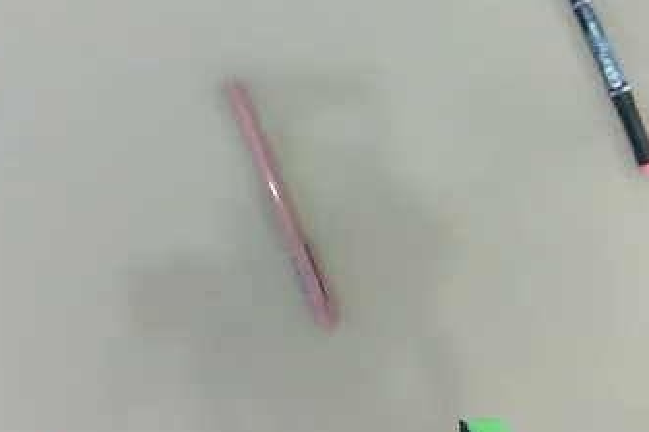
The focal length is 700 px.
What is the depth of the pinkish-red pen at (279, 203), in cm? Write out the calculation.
Actual span ≈ 14.4 cm
Opposite edges: (230, 84), (331, 327)
Span in the image = sqrt((331 - 230)^2 + (327 - 84)^2) = 263 px
Depth = focal length * actual span / span in the image = 700 * 14.4 / 263 = 38.3 cm
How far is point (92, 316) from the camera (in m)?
0.400
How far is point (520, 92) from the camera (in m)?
0.359
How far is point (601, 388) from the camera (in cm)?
37.5
